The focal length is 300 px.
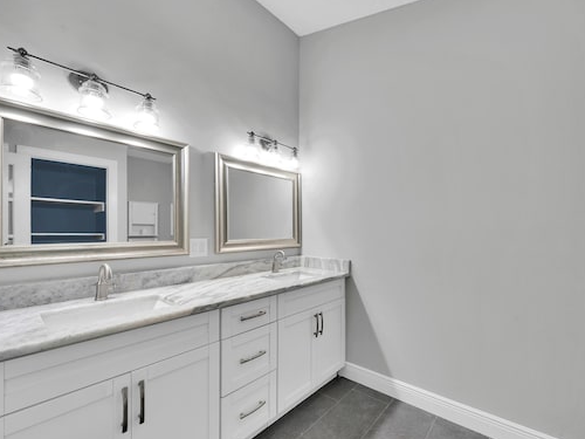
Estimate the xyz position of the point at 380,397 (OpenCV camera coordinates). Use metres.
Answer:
(0.63, 1.25, 2.01)

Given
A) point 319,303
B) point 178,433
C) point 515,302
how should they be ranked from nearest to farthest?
point 178,433 → point 515,302 → point 319,303

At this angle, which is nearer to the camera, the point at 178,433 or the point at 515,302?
the point at 178,433

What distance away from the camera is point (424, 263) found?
1.89 m

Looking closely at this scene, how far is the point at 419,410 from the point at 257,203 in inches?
71.3

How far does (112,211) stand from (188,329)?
2.43ft

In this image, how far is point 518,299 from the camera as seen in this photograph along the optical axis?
60.6 inches

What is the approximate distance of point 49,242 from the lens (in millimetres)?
1421

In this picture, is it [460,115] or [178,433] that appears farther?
[460,115]

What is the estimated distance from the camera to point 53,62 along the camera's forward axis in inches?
56.7

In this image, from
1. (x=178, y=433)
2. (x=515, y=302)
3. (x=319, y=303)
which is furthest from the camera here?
(x=319, y=303)

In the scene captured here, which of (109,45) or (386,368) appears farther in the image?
(386,368)

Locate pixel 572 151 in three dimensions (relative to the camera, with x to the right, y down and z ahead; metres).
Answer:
(1.44, -0.35, 1.39)

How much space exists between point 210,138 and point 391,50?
4.63 ft

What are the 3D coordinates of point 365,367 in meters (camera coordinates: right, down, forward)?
(0.56, 1.11, 2.16)

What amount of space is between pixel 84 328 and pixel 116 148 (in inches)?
37.2

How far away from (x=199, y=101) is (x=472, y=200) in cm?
179

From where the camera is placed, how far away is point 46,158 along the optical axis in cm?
143

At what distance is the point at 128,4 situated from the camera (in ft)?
5.48

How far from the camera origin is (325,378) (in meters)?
2.04

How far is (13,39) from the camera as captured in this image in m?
1.36

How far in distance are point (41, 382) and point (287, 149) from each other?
2.02 meters

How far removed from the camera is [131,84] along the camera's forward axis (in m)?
1.67
